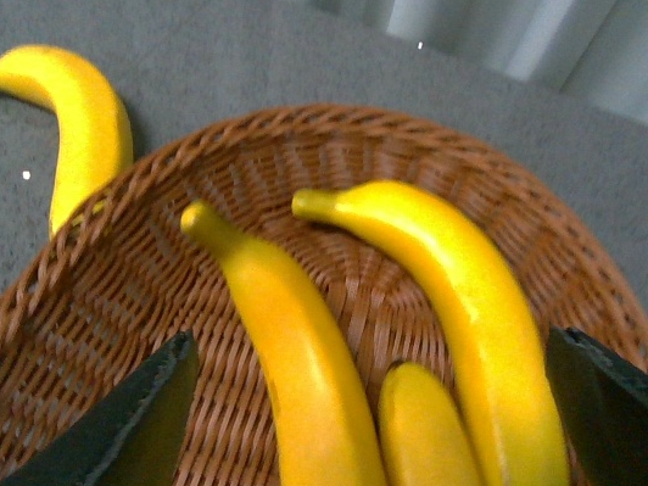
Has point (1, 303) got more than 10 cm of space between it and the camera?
Yes.
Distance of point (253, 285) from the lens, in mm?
Approximately 205 mm.
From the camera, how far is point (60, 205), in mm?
Approximately 241 mm.
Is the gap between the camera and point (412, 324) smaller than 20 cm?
No.
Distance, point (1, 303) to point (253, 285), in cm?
Approximately 9.5 cm.
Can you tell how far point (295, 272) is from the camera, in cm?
Approximately 21.5 cm.
